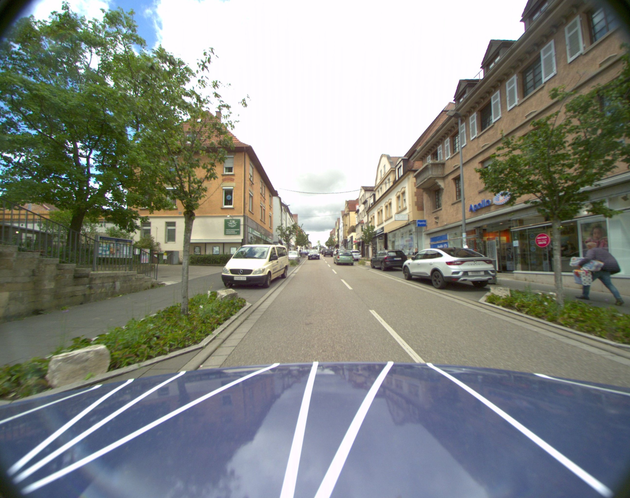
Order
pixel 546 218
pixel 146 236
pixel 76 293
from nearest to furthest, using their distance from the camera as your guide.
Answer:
pixel 546 218
pixel 76 293
pixel 146 236

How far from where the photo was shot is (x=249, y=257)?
1083 cm

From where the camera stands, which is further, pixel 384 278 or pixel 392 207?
pixel 392 207

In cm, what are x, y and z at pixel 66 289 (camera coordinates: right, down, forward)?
(-645, 99, 570)

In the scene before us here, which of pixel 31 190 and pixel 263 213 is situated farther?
pixel 263 213

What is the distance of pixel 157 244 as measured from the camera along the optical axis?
2046 cm

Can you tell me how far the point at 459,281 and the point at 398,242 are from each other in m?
19.7

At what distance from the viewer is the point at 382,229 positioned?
3022 centimetres

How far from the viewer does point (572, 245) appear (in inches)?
498

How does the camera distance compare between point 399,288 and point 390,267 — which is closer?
point 399,288

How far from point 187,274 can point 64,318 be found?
936cm

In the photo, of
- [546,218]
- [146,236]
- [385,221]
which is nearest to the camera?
[546,218]

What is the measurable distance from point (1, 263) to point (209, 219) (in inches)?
660

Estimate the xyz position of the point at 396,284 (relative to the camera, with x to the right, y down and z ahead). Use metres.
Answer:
(3.99, 1.61, 10.95)

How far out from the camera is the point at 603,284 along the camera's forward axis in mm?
5774

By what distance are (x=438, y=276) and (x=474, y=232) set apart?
348 inches

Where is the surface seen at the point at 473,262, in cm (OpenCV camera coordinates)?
(532, 37, 750)

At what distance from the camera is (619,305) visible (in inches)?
215

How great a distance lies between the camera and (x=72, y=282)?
5.84 m

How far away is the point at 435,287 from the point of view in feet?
27.9

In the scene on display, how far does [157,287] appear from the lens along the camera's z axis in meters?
8.98

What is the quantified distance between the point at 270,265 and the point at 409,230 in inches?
699

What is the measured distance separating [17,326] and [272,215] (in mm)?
29825
